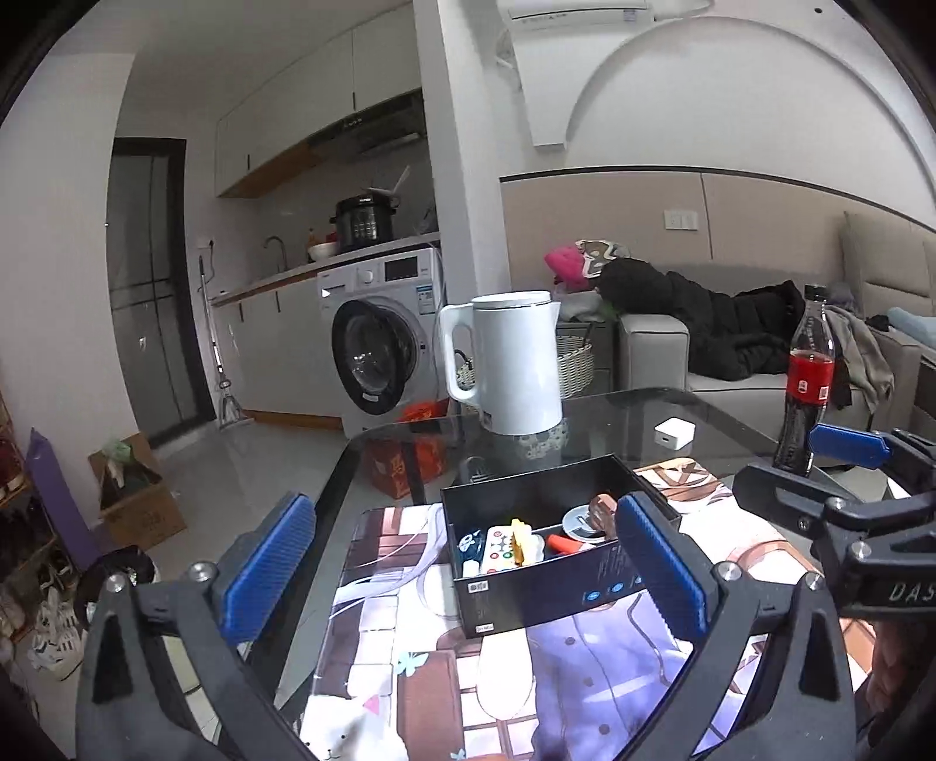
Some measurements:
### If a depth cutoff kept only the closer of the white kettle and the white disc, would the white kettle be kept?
no

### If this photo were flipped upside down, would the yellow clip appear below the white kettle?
no

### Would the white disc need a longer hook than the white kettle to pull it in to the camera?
no

